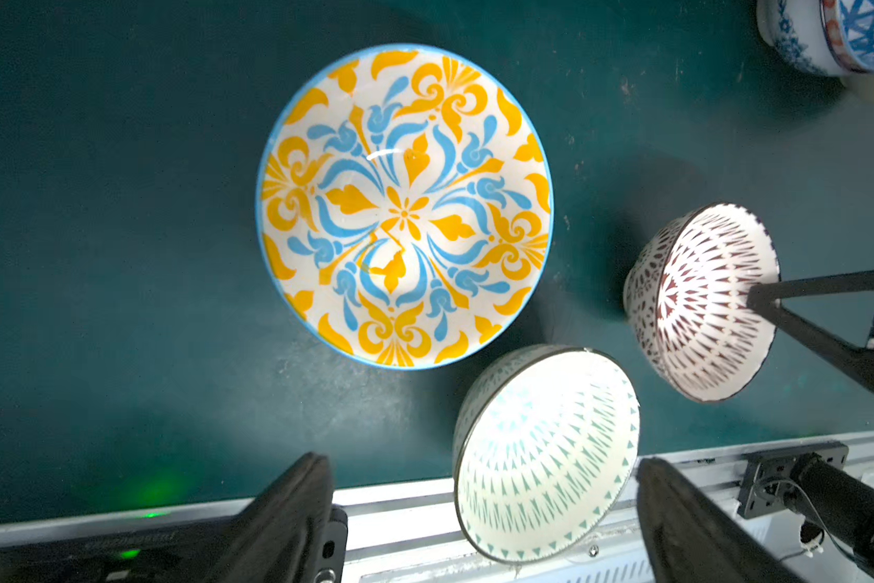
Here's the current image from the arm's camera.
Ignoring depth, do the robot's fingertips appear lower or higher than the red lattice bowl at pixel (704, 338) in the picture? Lower.
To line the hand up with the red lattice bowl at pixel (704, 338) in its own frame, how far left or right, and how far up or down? Right 6.1 inches, down 2.4 inches.
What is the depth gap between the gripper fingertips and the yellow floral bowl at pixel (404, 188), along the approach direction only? 4.5 inches.
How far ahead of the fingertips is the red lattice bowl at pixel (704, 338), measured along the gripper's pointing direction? 5.6 inches.
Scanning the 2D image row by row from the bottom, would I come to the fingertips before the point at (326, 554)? No.
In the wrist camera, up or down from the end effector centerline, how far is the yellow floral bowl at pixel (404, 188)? Up 1.8 inches.
